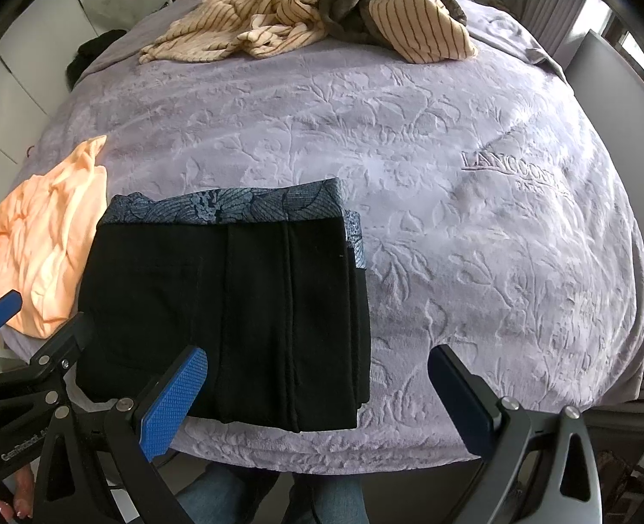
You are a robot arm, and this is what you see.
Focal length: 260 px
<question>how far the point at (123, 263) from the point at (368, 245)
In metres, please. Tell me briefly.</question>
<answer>0.266 meters</answer>
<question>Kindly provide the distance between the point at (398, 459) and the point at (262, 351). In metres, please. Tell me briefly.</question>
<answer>roughly 0.178 meters</answer>
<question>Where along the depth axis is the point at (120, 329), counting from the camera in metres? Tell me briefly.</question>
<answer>Somewhere near 0.209 meters.</answer>
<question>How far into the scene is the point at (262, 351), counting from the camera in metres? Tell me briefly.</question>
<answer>Depth: 0.196 meters.</answer>
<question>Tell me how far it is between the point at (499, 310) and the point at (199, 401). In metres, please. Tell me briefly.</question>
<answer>approx 0.293 meters</answer>
